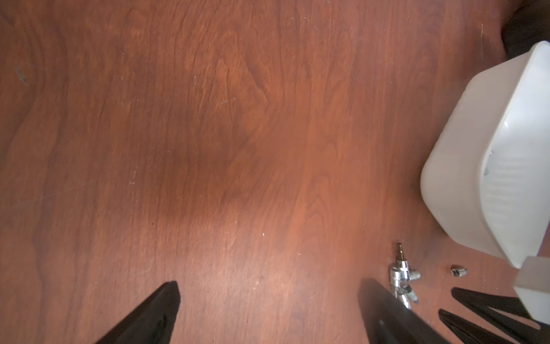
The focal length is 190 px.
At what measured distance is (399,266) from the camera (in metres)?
0.238

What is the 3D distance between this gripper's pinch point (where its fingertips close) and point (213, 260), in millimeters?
82

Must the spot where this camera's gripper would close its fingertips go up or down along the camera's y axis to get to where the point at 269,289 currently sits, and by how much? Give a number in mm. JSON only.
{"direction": "down", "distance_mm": 49}

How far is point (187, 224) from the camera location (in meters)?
0.152

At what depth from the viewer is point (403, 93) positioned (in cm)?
23.8

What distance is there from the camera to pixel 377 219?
22.7 cm

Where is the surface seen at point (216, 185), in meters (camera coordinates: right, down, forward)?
(-0.045, 0.008, 0.159)

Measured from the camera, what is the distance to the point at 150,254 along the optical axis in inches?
5.63

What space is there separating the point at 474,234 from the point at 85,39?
39.7 cm

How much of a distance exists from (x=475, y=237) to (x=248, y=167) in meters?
0.275

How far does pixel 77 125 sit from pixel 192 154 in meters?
0.071

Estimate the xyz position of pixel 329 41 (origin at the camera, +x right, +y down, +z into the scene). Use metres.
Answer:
(0.059, -0.128, 0.196)

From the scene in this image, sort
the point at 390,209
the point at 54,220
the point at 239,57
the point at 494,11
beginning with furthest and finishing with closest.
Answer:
the point at 494,11, the point at 390,209, the point at 239,57, the point at 54,220

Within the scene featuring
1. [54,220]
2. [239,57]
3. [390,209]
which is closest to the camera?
[54,220]

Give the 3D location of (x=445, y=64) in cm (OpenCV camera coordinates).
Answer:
(24.2, -14.5, 26.7)

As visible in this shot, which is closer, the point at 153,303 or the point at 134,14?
the point at 153,303

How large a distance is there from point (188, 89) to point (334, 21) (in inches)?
6.37

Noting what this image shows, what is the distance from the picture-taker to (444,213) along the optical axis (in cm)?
23.5

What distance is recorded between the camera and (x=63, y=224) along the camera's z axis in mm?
125

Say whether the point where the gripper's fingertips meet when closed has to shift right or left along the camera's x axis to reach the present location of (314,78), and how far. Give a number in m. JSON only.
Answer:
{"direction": "right", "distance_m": 0.042}

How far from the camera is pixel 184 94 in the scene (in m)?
0.148

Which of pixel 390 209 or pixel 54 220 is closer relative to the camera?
pixel 54 220

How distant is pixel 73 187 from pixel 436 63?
0.407m

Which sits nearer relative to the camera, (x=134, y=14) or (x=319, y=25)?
(x=134, y=14)

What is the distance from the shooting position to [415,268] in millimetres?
254

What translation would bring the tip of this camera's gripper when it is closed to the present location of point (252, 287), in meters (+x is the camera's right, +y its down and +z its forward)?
(-0.017, 0.043, 0.078)

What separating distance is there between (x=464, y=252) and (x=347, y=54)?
32.7 cm
